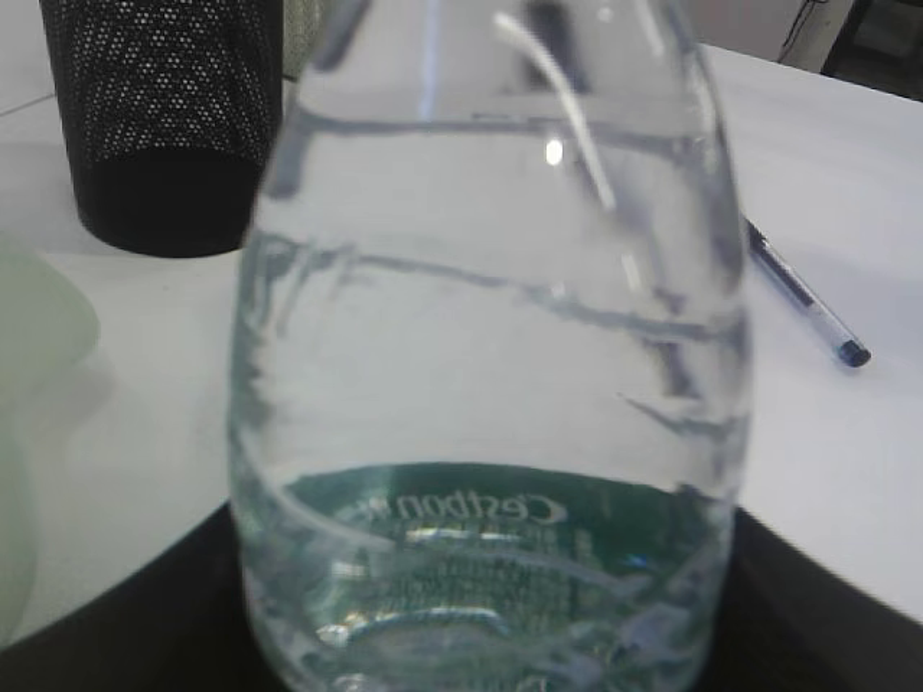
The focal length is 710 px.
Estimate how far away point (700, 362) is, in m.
0.28
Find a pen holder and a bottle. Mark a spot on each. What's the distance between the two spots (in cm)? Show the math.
Pen holder: pixel (168, 85), depth: about 22.9 cm
Bottle: pixel (488, 414), depth: about 22.9 cm
Gap in the image plane: about 14.7 cm
Depth gap = 22.9 - 22.9 = 0.0 cm
Total distance = sqrt(gap in the image plane^2 + depth gap^2) = sqrt(14.7^2 + 0.0^2) = 14.7 cm
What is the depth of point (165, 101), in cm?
23.2
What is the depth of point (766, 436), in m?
0.25
